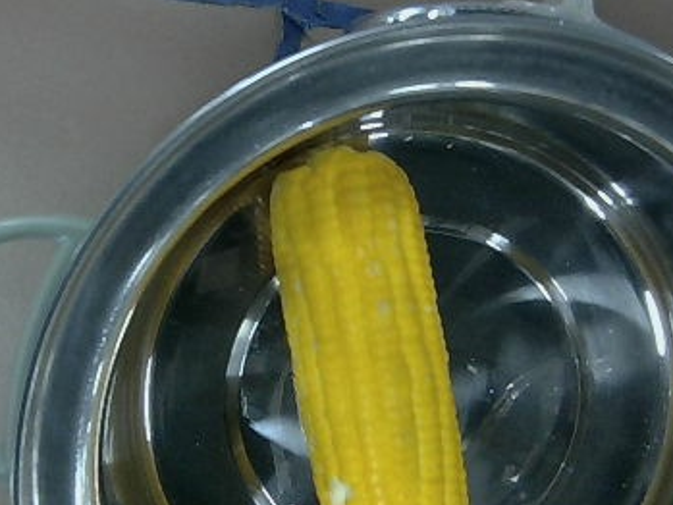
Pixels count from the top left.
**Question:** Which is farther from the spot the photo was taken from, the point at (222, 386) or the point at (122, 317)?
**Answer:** The point at (222, 386).

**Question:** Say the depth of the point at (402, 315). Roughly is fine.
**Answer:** About 27 centimetres.

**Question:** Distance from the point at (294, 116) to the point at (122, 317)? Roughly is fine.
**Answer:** About 7 centimetres.

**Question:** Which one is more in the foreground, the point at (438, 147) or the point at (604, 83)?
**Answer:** The point at (604, 83).

